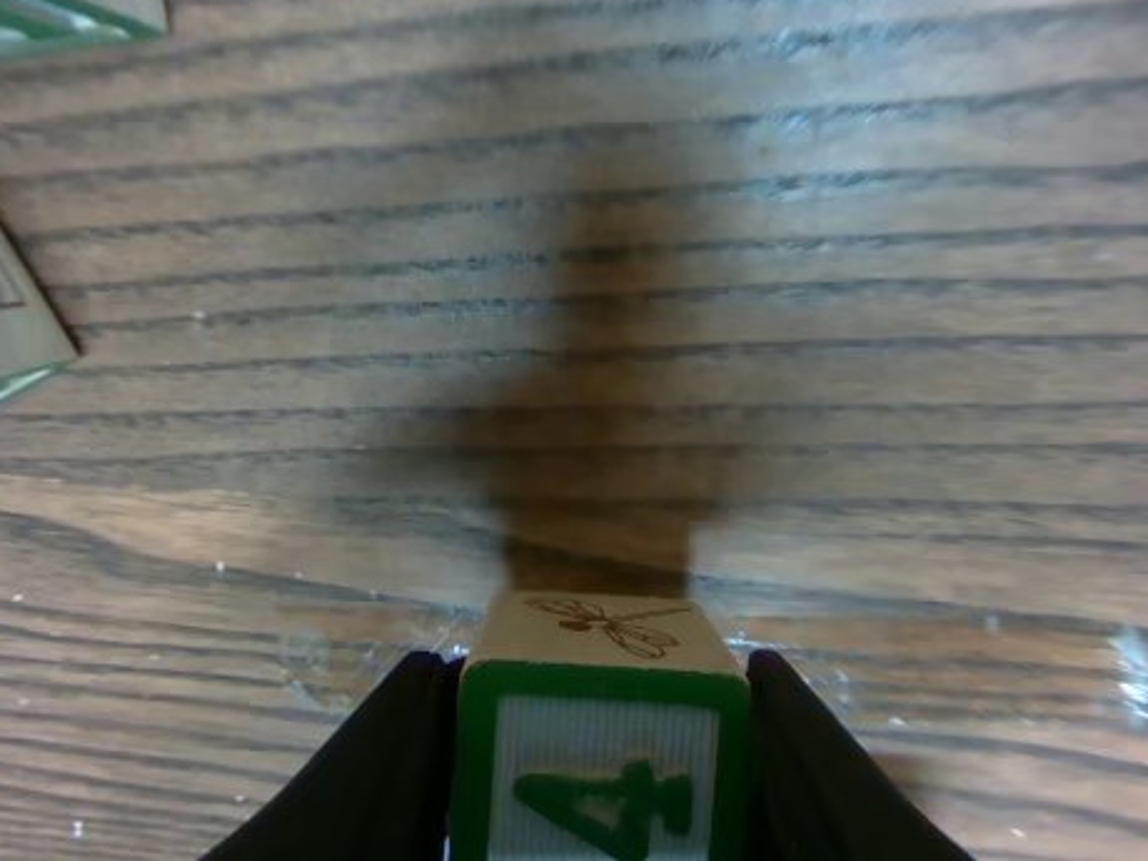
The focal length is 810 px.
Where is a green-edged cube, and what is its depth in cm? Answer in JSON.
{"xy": [605, 700], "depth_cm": 7.5}
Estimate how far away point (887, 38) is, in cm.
10.2
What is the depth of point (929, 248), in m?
0.107
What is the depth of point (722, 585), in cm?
12.0
